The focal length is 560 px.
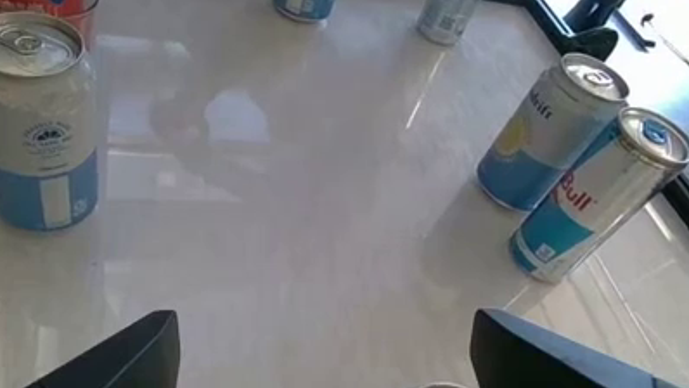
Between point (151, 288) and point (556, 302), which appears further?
point (556, 302)

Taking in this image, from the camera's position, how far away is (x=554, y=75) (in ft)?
1.442

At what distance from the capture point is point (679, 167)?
37.9 centimetres

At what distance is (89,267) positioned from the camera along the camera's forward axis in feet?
1.094

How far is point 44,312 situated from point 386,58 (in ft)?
1.415

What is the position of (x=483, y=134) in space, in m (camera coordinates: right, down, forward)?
(0.133, -0.057, 0.572)

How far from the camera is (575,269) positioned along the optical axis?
18.88 inches

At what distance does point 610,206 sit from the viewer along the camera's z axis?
0.398 metres

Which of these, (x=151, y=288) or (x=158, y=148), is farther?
(x=158, y=148)

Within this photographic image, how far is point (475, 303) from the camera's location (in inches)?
16.44

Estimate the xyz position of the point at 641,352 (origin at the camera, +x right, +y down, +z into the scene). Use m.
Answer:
(0.221, 0.119, 0.438)

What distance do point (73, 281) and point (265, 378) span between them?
131 millimetres

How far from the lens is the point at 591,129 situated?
430 millimetres

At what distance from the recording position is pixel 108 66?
18.36 inches

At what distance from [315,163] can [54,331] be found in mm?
241

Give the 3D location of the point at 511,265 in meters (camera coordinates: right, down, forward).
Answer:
(0.130, 0.057, 0.457)

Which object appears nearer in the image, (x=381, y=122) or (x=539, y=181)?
(x=539, y=181)

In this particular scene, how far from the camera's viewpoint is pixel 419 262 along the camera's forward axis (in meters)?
0.428

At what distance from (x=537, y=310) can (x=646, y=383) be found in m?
0.376

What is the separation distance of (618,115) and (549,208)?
78mm

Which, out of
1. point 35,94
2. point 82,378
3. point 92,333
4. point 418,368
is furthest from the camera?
point 418,368

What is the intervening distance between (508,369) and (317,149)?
394mm

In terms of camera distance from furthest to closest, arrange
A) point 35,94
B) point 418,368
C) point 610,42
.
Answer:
point 610,42 > point 418,368 > point 35,94
